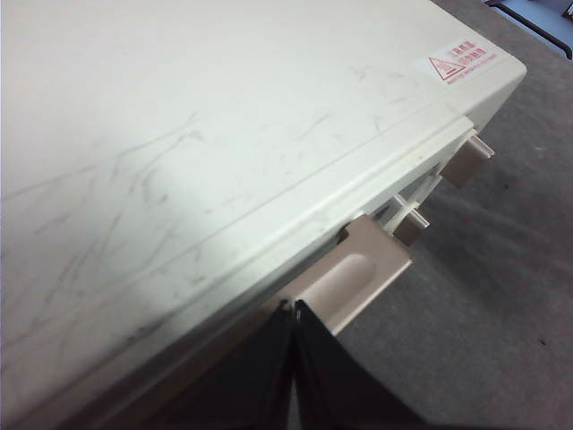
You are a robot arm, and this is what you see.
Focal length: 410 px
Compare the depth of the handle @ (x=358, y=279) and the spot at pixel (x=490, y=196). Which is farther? The spot at pixel (x=490, y=196).
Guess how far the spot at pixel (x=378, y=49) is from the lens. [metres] Approx. 0.20 metres.
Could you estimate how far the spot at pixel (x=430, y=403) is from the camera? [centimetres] Approx. 32 centimetres.
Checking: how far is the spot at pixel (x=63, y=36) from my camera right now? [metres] Approx. 0.16 metres.
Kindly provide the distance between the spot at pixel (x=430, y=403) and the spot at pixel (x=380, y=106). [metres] Approx. 0.25 metres.
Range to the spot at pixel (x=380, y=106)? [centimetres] Approx. 17 centimetres.
